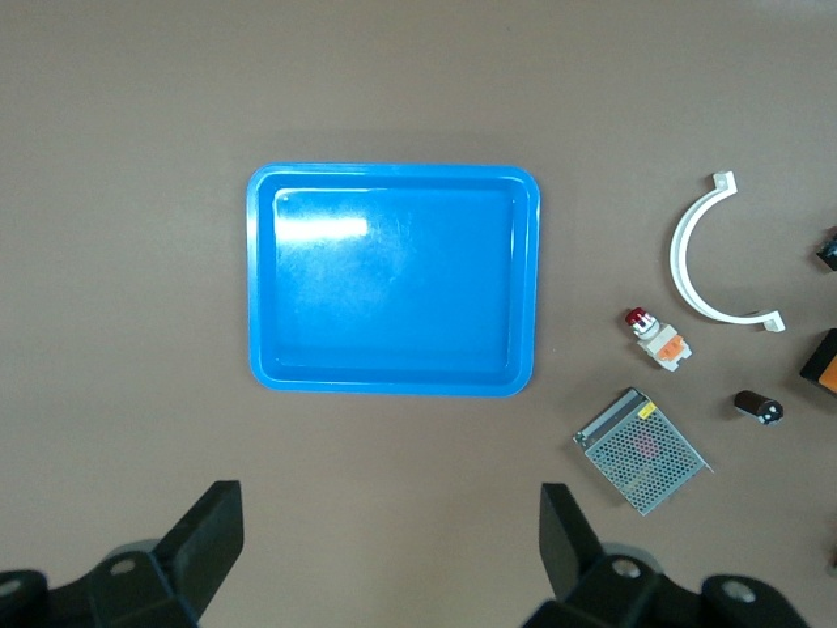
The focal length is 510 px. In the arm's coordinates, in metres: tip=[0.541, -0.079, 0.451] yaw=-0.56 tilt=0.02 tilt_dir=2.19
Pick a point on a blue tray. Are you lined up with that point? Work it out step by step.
Blue tray: at (392, 380)
Where the gripper would land: (422, 340)
Error right in the image ≈ -0.035 m
Error up in the image ≈ -0.046 m
Image right, in the arm's axes = (cos(yaw), sin(yaw)) = (cos(-0.56), sin(-0.56)) = (0.847, -0.531)
Image up, in the arm's axes = (-sin(yaw), cos(yaw)) = (0.531, 0.847)
Move = error right × image right + error up × image up = -0.035 × (0.847, -0.531) + (-0.046) × (0.531, 0.847) = (-0.054, -0.020) m
Goal = tip + move = (0.541, -0.079) + (-0.054, -0.020) = (0.487, -0.099) m
Distance to move = √((-0.054)² + (-0.020)²) = 0.058 m
Lined up (within 0.02 m)? 0.058 ≥ 0.02, so no
